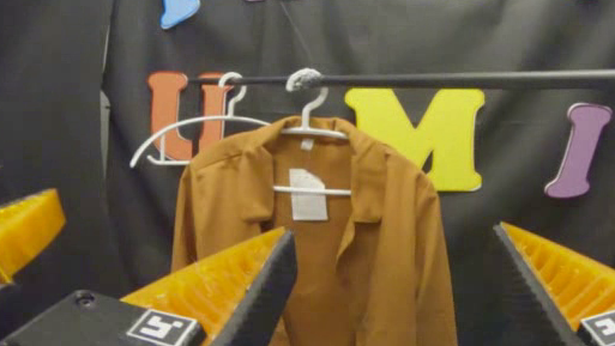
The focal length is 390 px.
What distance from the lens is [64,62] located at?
999mm

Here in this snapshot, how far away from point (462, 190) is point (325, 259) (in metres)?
0.494

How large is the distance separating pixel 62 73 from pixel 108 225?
1.855 ft

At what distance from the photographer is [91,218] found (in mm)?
1142

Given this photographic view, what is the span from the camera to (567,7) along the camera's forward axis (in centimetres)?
74.0

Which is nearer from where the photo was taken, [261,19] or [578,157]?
[578,157]

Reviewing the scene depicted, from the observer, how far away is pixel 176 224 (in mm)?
602

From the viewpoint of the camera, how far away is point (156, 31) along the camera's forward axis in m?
1.119

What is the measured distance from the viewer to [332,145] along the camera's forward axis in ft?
1.869

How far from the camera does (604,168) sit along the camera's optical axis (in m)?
0.798

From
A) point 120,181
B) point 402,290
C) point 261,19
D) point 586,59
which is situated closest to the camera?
point 402,290

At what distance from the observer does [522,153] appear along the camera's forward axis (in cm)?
85.4

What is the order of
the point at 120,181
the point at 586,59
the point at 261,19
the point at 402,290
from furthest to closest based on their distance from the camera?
the point at 120,181 → the point at 261,19 → the point at 586,59 → the point at 402,290

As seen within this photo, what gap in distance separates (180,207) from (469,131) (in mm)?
683

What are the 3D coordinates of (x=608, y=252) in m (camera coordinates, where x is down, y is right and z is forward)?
(0.321, 0.812, 0.842)

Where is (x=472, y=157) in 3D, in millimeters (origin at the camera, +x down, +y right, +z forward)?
(-32, 404, 892)

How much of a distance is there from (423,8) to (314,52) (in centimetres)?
32.0

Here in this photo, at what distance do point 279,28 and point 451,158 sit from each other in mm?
606

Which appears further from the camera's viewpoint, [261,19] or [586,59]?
[261,19]

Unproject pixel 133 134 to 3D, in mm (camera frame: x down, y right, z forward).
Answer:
(-106, -566, 1163)

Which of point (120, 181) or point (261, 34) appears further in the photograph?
point (120, 181)

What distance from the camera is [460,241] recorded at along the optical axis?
37.54 inches

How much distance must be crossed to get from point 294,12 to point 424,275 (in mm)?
824
